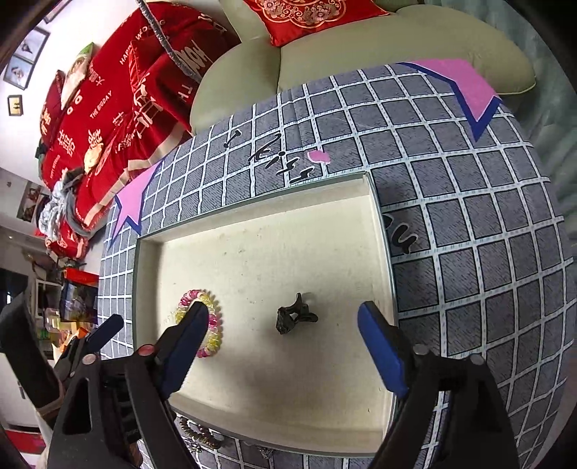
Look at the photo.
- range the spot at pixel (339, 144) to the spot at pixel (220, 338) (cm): 22
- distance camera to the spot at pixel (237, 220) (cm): 22
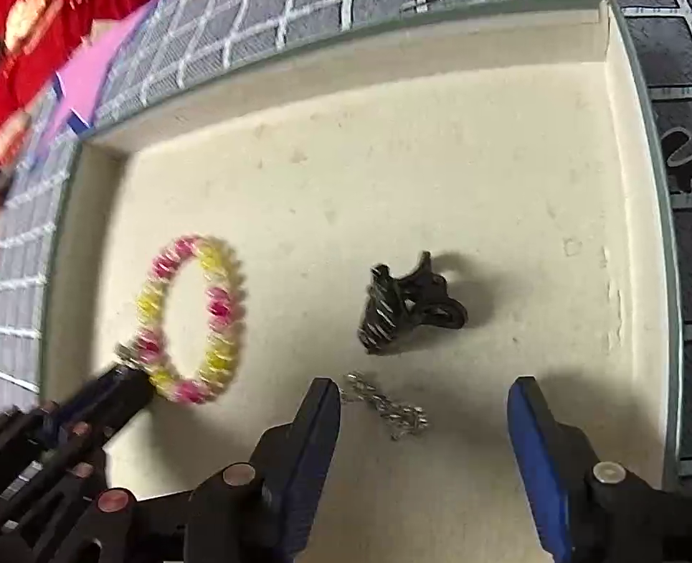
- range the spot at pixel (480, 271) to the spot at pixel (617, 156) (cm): 6
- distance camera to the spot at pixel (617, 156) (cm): 12
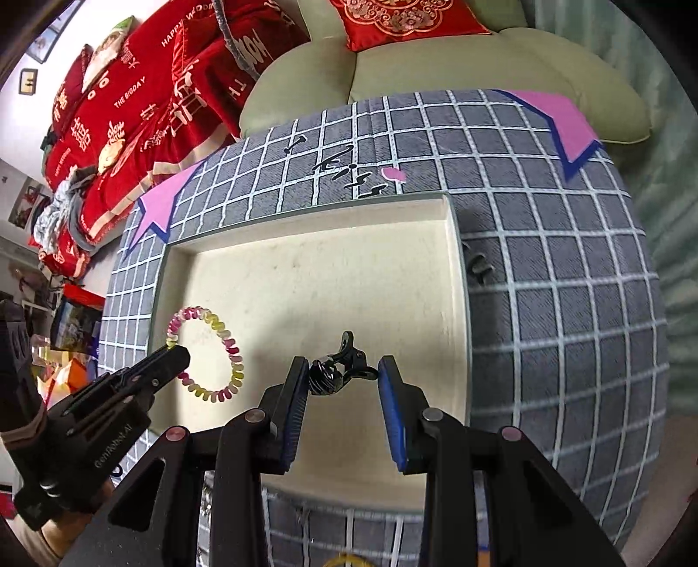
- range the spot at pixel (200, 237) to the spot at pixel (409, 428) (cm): 25
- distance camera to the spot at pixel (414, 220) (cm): 20
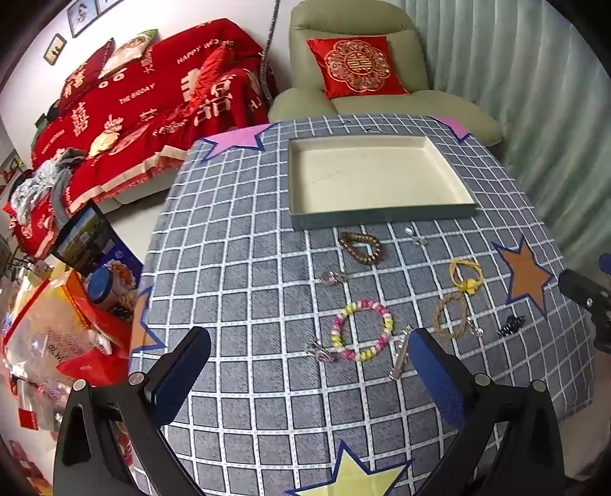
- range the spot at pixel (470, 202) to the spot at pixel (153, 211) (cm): 151
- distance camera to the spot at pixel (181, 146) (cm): 86
